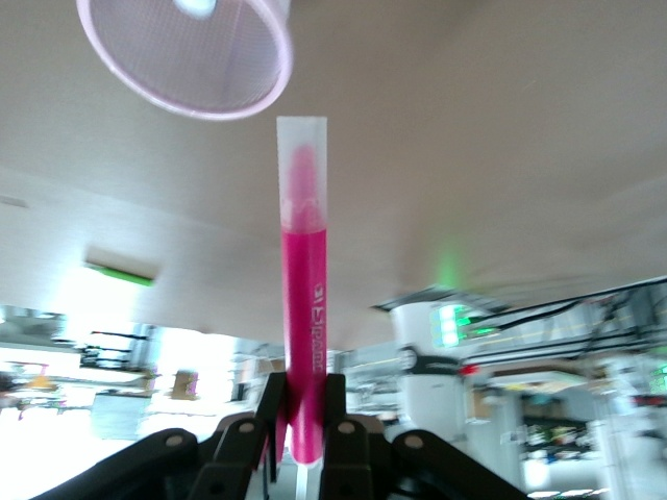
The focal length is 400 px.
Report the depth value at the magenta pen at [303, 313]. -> That's 13.3 cm.
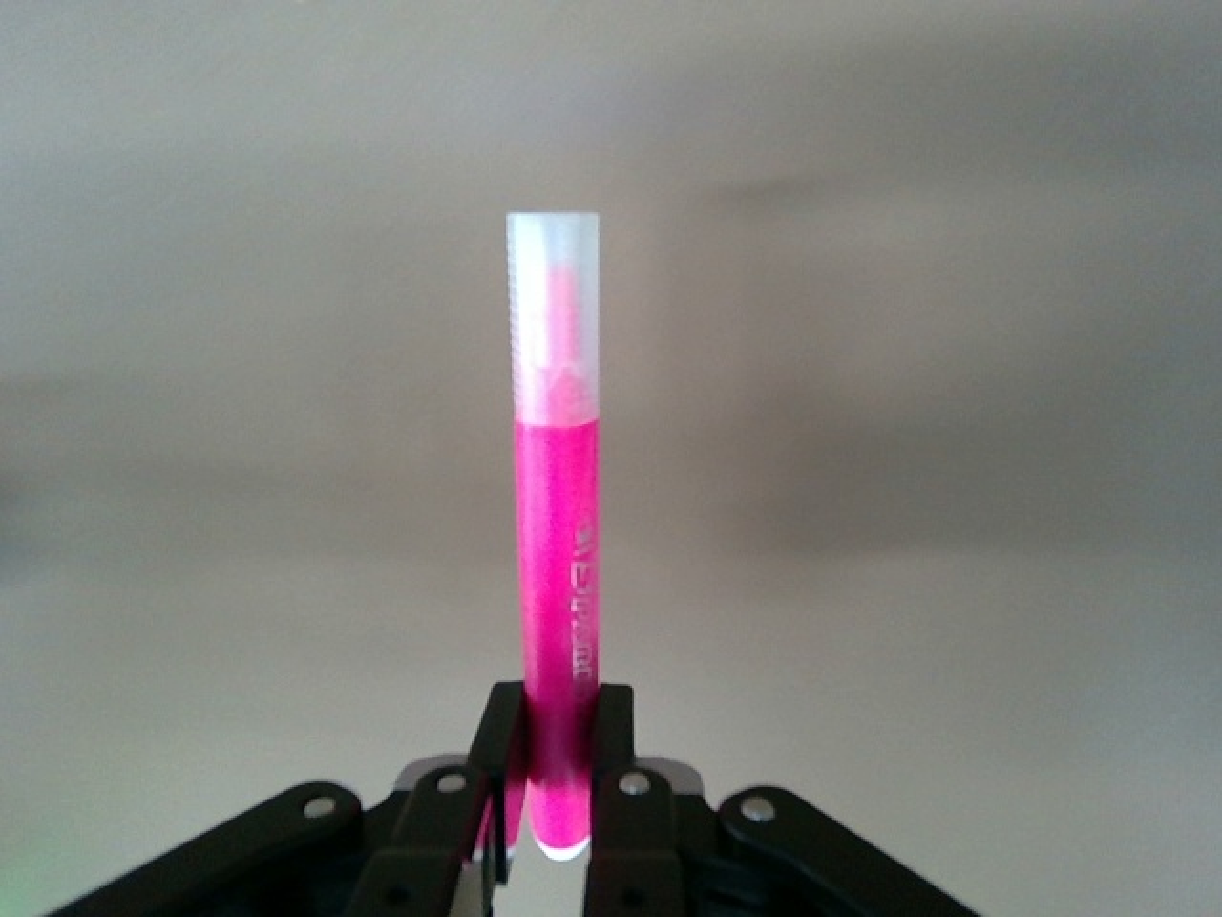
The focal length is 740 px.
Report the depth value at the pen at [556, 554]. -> That's 13.4 cm.
